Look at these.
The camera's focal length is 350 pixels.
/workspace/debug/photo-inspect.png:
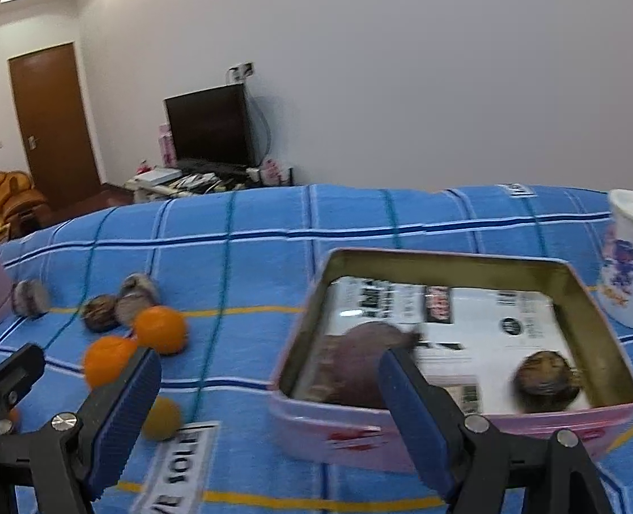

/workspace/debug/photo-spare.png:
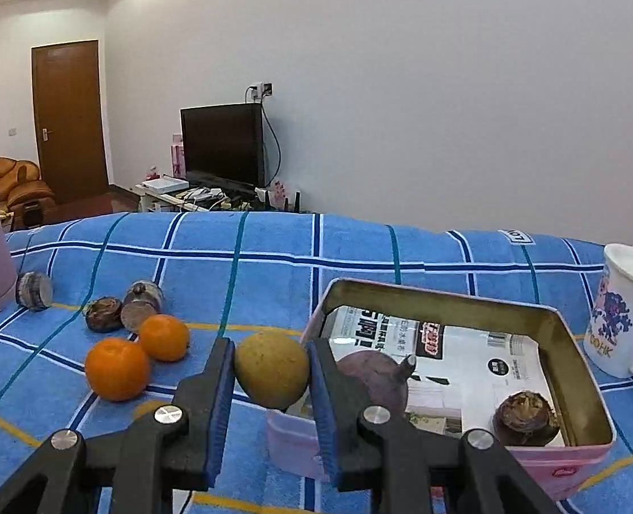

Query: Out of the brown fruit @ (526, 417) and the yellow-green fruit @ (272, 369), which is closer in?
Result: Pretty sure it's the yellow-green fruit.
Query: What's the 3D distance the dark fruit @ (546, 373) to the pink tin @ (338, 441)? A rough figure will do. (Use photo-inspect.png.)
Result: About 126 mm apart.
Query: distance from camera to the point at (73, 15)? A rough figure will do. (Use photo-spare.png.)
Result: 2763 mm, roughly.
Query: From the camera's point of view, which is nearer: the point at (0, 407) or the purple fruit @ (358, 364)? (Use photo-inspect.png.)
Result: That's the point at (0, 407).
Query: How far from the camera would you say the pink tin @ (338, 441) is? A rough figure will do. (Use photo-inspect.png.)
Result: The depth is 147 mm.
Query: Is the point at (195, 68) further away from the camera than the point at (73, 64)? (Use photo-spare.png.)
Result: no
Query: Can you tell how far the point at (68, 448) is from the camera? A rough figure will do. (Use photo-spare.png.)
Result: Its depth is about 54 mm.
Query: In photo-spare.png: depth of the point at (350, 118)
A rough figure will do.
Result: 1447 mm.
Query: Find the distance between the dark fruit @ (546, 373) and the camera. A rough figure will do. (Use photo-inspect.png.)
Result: Close to 161 mm.
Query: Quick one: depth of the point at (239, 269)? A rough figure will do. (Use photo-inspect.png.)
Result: 307 mm, roughly.
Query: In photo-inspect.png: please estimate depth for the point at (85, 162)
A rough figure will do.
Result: It's 3591 mm away.
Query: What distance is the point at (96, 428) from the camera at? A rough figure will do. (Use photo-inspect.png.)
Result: About 61 mm from the camera.
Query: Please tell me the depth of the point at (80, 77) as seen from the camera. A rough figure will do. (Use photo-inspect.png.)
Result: It's roughly 3195 mm from the lens.
